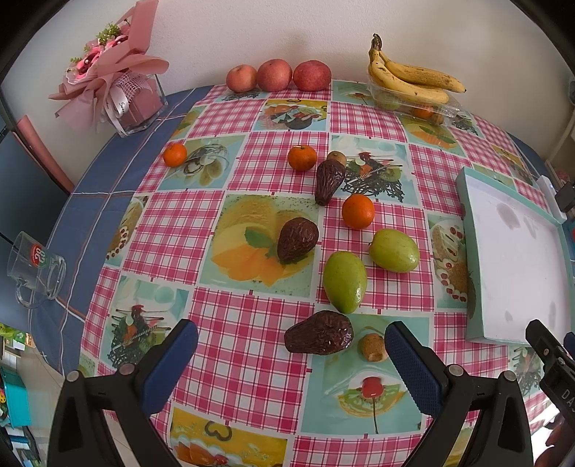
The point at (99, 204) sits thirty-one centimetres from the camera.
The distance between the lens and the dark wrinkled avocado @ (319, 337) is sixteen centimetres.
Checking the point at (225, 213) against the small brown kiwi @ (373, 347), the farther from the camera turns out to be the point at (225, 213).
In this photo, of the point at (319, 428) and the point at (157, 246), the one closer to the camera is the point at (319, 428).
